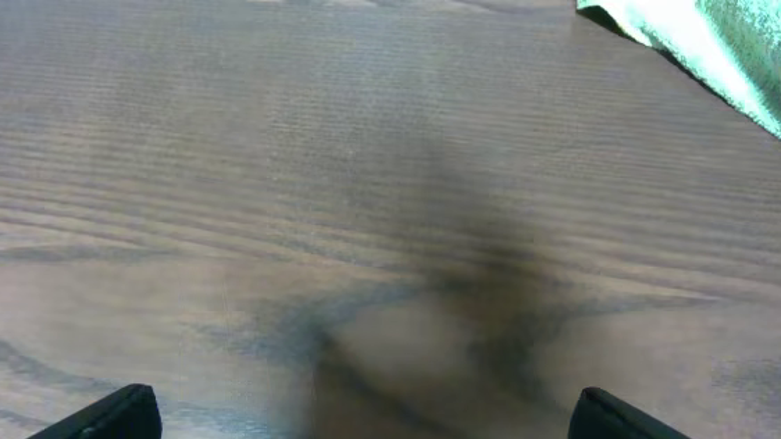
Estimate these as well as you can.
Does the cloth at column 731, row 39 appear on the right-hand side relative to the gripper? Return JSON. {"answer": true}
How far forward of the tool tip is the cloth at column 731, row 39, along the tool axis? [millimetres] Return JSON. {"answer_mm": 193}
In camera terms, does the TCP go up or down to point at the cloth at column 731, row 39? Return JSON. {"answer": "up"}
